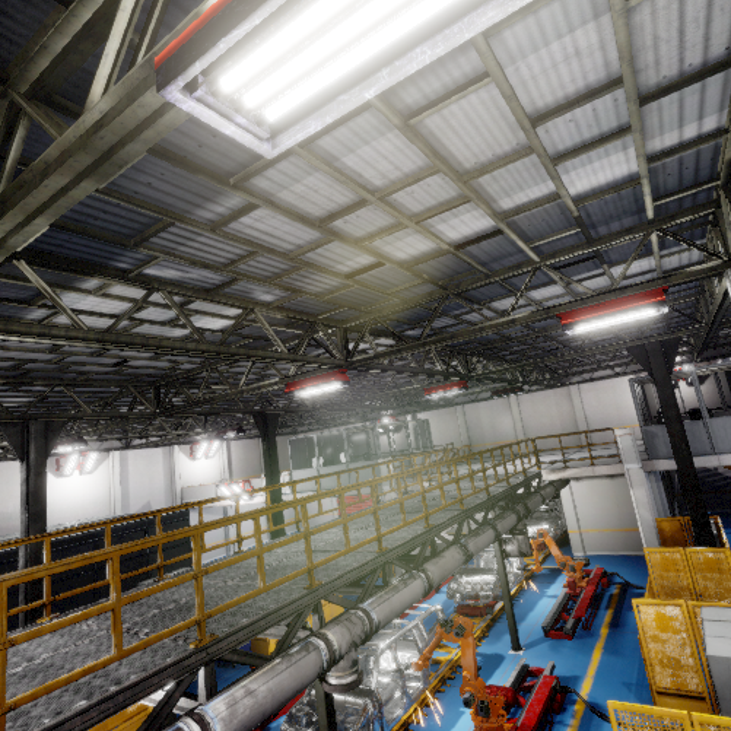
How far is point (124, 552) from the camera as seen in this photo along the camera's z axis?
205 inches

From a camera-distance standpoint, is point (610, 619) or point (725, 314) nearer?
point (610, 619)

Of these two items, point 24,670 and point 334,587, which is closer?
point 24,670

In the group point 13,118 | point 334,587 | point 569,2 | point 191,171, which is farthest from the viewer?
point 334,587

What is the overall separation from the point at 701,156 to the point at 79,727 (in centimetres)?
930

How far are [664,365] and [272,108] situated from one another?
15.0 m

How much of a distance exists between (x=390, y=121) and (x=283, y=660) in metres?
6.41

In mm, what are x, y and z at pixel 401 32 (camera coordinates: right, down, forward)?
(137, -1237, 1679)

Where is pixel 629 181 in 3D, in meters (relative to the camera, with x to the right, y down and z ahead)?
(3.60, -2.52, 6.18)

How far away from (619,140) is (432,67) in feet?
9.02

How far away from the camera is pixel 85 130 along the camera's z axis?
8.64ft

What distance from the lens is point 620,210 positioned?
7.10m

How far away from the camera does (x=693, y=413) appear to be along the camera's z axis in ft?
55.6

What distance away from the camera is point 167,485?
31335 mm

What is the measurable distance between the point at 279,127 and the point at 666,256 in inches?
396

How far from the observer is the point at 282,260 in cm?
726

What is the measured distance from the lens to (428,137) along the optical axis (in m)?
4.70

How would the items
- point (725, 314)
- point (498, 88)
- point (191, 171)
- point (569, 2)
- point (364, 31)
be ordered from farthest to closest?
1. point (725, 314)
2. point (191, 171)
3. point (498, 88)
4. point (569, 2)
5. point (364, 31)

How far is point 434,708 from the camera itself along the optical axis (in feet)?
36.9

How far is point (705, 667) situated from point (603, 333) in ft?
39.6

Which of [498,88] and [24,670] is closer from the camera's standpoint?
[498,88]

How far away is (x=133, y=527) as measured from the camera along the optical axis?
19.3 m

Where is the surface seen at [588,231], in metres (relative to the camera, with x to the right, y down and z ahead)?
(3.73, -2.26, 7.62)
